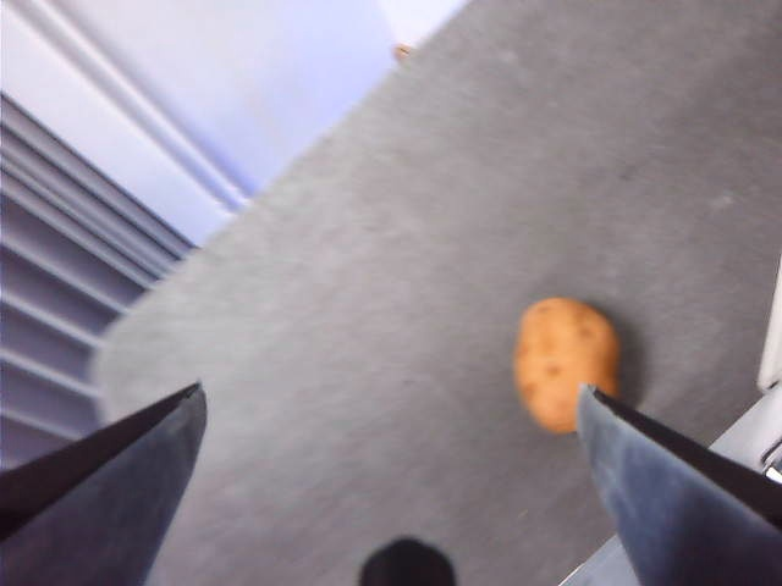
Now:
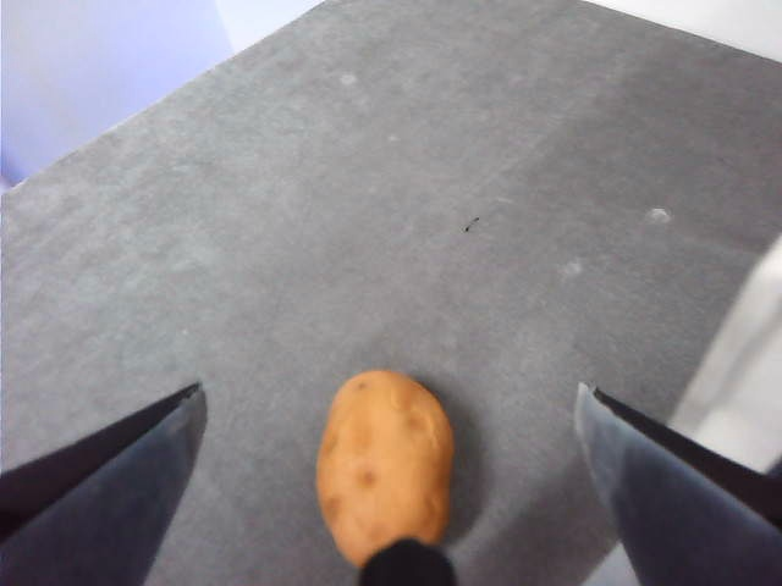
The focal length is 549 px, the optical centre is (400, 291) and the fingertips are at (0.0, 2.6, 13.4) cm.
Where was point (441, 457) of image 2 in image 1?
[609, 354]
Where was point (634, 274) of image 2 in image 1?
[781, 200]
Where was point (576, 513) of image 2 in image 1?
[723, 395]
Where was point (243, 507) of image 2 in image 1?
[462, 399]
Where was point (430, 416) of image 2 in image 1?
[598, 327]
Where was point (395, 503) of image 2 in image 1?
[576, 384]
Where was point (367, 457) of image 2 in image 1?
[552, 356]
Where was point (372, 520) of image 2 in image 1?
[559, 396]
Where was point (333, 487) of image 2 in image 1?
[529, 377]
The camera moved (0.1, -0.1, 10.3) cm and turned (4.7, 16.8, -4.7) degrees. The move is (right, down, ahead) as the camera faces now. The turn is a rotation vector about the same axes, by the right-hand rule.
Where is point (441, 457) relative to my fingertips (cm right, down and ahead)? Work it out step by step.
In image 1: (609, 354)
Lens distortion: small
Without the rotation = (609, 354) rotated by (-4.7, -16.8, 4.7) degrees = (433, 405)
Parallax in y = 405 - 457 = -52 px
Pixels from centre = 405 - 291 = 114 px
Depth = (focal length · move down - pixels from centre · move ahead) / parallax = (549 · (-0.1) - 114 · 10.3) / (-52) = (-54.9 - 1174.2) / (-52) = -1229.1 / (-52) = 23.6 cm
Right of the camera = (x - centre x) · depth / focal length = (441 - 400) · 23.6 / 549 = 1.8 cm
Down from the camera = (y - centre y) · depth / focal length = (457 - 291) · 23.6 / 549 = 7.1 cm
From the fingertips = (right, down, depth) - fingertips = (1.8, 7.1, 23.6) - (0.0, 2.6, 13.4) = (1.8, 4.5, 10.2) cm
Between the fingers? no
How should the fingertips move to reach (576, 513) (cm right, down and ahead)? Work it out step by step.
In image 1: (723, 395)
Lens distortion: small
Without the rotation = (723, 395) rotated by (-4.7, -16.8, 4.7) degrees = (528, 446)
Parallax in y = 446 - 513 = -67 px
Pixels from centre = 446 - 291 = 155 px
Depth = (focal length · move down - pixels from centre · move ahead) / parallax = (549 · (-0.1) - 155 · 10.3) / (-67) = (-54.9 - 1596.5) / (-67) = -1651.4 / (-67) = 24.6 cm
Right of the camera = (x - centre x) · depth / focal length = (576 - 400) · 24.6 / 549 = 7.9 cm
Down from the camera = (y - centre y) · depth / focal length = (513 - 291) · 24.6 / 549 = 9.9 cm
From the fingertips = (right, down, depth) - fingertips = (7.9, 9.9, 24.6) - (0.0, 2.6, 13.4) = (7.9, 7.3, 11.2) cm
Between the fingers? no
